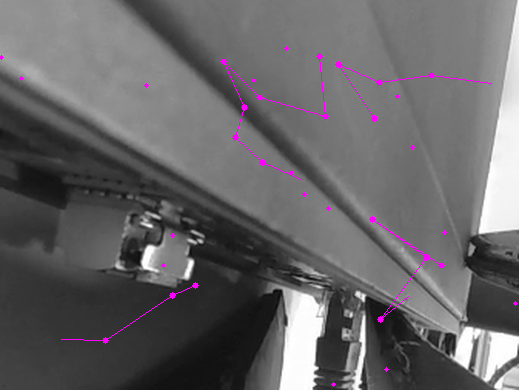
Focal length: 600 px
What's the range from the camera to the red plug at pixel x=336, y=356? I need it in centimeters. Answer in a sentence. I'd say 15.1 cm.
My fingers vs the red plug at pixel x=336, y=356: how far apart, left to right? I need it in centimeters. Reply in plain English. For the red plug at pixel x=336, y=356: 0.5 cm to the right.
